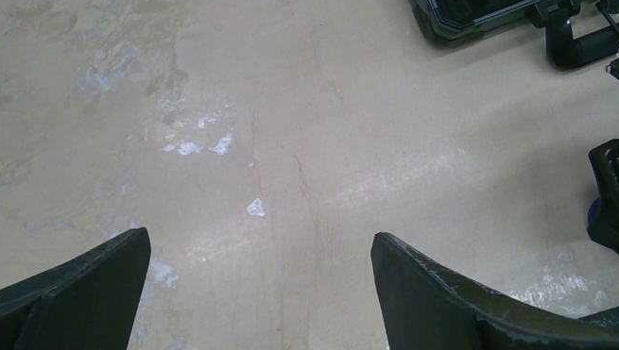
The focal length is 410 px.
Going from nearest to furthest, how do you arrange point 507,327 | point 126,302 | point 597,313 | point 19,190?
point 507,327, point 126,302, point 597,313, point 19,190

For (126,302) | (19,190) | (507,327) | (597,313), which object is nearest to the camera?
(507,327)

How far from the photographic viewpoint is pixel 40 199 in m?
0.40

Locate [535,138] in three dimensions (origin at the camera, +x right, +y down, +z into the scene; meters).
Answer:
(0.208, -0.034, 0.390)

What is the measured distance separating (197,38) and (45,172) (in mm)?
208

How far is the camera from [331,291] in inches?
14.94

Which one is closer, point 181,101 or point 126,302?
point 126,302

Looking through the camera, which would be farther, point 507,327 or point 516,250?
point 516,250

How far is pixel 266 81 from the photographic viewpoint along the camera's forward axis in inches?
15.87

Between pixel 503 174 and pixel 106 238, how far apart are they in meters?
0.38

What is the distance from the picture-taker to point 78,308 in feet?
0.30

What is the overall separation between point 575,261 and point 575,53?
0.609 ft

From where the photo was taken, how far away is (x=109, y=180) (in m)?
0.40

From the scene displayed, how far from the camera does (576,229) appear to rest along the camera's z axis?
380 mm

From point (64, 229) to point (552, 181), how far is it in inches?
18.46

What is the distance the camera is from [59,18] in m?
0.42

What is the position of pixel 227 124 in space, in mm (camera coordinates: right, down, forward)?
(-82, -51, 399)

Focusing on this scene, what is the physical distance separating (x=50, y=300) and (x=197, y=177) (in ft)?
1.05

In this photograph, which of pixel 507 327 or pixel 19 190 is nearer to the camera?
pixel 507 327

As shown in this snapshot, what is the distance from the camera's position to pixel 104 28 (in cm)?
41.4

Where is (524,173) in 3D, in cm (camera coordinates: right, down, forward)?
(19.6, -0.2, 38.7)

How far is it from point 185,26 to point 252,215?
20.8 cm

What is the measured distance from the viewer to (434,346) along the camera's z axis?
0.09m
